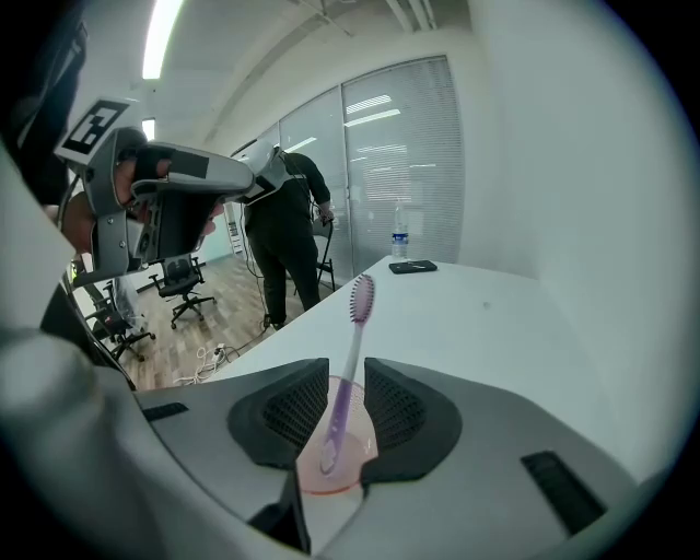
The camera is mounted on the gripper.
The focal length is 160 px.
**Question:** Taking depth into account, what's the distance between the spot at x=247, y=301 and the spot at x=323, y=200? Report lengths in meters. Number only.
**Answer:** 1.63

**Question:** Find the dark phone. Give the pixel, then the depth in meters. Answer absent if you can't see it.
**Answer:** x=411, y=267, 0.52 metres

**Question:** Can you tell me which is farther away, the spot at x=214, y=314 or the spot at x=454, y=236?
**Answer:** spot at x=214, y=314

